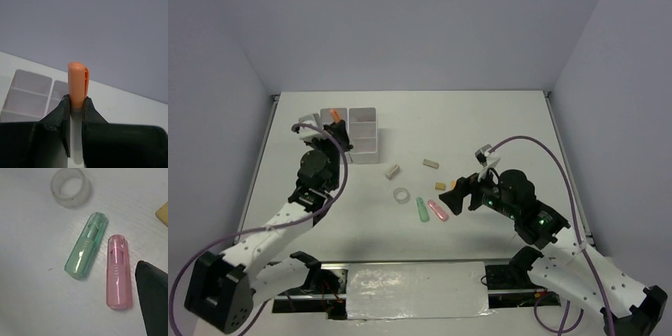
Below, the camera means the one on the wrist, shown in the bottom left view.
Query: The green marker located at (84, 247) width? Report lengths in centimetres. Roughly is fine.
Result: 3 centimetres
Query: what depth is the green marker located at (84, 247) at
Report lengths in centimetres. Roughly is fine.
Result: 35 centimetres
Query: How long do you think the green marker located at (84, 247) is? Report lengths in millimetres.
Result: 86 millimetres
